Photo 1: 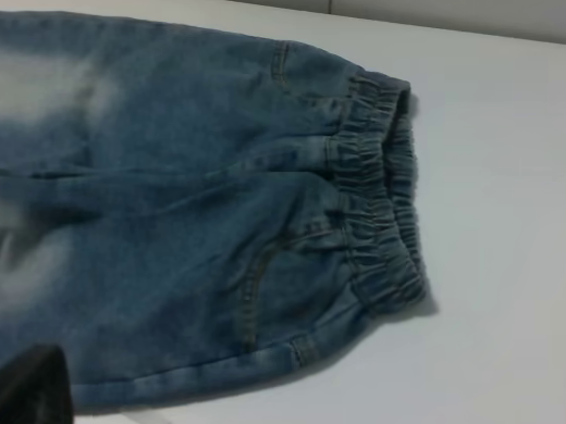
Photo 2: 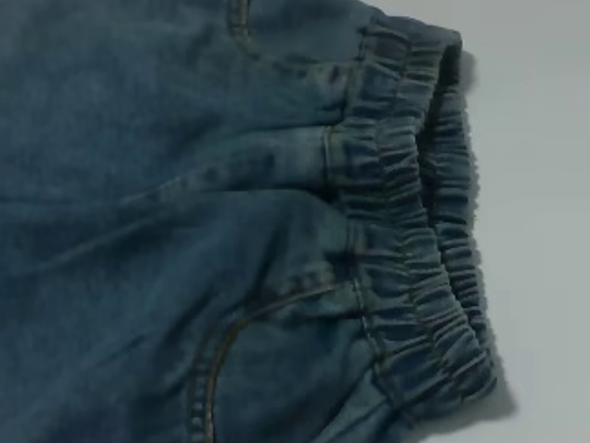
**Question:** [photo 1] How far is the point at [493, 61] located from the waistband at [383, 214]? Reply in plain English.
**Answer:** About 249 millimeters.

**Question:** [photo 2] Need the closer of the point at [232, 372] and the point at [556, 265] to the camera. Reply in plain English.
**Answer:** The nearer one is the point at [232, 372].

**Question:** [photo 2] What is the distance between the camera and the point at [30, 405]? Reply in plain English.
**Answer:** The camera is 427 millimeters from the point at [30, 405].

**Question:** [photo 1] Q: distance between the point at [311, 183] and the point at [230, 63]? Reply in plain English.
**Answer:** Roughly 179 millimeters.

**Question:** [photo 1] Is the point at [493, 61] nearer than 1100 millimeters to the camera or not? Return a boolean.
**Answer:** true

